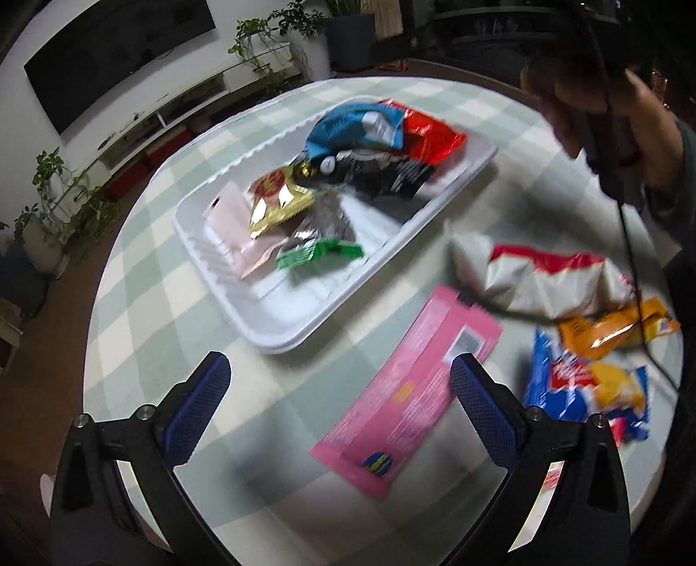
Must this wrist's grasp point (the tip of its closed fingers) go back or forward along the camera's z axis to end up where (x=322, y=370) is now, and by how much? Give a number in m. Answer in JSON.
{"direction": "forward", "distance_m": 0.040}

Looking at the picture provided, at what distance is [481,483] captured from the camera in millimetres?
112

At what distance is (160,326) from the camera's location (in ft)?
0.69

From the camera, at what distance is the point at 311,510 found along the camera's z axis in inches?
4.74

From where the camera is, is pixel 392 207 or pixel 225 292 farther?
pixel 392 207

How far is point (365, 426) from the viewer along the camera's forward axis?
137mm

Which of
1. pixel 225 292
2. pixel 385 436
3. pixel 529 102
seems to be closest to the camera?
pixel 385 436

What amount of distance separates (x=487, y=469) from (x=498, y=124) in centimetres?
41.0

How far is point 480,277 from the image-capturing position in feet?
0.48

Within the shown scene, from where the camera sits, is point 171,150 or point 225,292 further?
point 171,150

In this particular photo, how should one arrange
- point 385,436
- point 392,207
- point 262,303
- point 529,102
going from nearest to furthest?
point 385,436, point 262,303, point 392,207, point 529,102

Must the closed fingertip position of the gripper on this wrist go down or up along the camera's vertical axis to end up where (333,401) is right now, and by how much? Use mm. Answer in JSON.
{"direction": "down", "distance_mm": 42}

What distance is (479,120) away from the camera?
303 mm

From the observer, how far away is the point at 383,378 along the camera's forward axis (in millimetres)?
148

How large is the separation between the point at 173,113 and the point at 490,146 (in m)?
2.29

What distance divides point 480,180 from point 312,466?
0.945ft

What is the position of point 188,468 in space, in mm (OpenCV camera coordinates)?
(-113, 141, 140)

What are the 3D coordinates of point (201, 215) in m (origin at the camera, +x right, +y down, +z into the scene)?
(-0.154, -0.072, 0.267)

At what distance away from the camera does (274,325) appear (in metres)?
0.19

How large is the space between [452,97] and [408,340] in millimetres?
425

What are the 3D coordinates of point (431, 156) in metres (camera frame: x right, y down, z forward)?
(0.088, -0.119, 0.230)

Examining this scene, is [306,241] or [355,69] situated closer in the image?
[306,241]

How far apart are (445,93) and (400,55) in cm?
236.6

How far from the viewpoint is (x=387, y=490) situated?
0.12 metres

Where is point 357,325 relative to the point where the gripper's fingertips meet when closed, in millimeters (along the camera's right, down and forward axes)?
(13, -4, 53)

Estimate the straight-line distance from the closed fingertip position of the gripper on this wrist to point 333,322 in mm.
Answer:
57

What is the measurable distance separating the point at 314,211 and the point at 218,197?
13.1 centimetres
